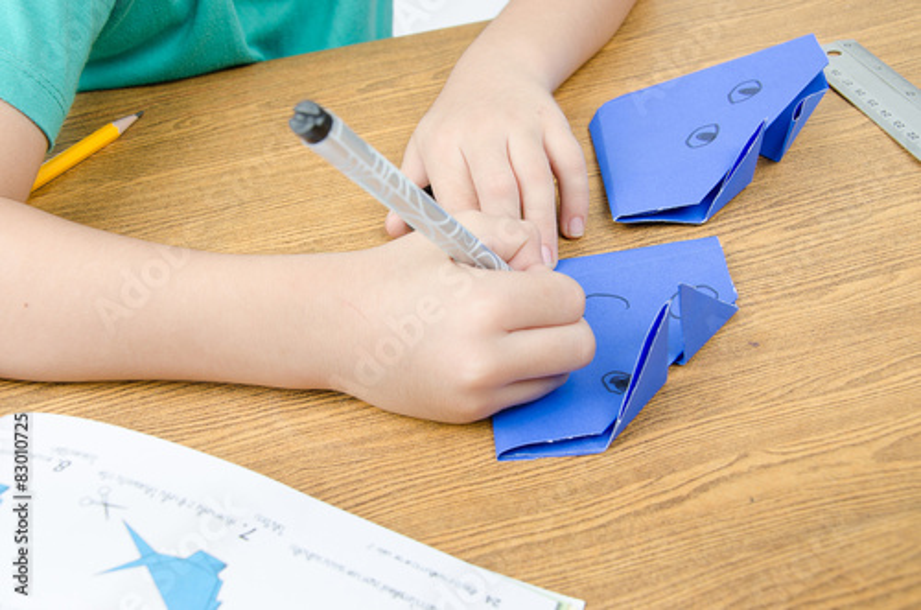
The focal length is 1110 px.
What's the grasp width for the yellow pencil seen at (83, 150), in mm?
7 mm
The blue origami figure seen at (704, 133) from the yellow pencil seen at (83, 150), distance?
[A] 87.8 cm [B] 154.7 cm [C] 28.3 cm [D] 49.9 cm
[C]
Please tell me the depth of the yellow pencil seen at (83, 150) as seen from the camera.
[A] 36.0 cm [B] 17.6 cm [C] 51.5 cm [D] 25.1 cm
[C]
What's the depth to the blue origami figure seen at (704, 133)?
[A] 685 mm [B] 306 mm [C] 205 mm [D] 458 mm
[D]
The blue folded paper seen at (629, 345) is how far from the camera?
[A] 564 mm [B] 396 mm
[B]
